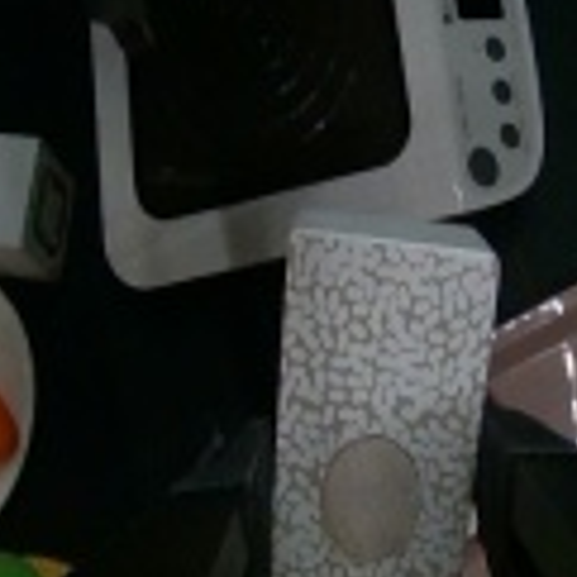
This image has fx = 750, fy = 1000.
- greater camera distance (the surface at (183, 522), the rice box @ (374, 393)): the rice box @ (374, 393)
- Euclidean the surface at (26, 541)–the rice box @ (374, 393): 10 inches
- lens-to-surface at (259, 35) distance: 14 inches
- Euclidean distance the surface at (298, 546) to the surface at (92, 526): 9 inches
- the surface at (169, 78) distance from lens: 14 inches
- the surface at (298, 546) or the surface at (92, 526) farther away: the surface at (92, 526)
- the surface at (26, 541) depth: 13 inches
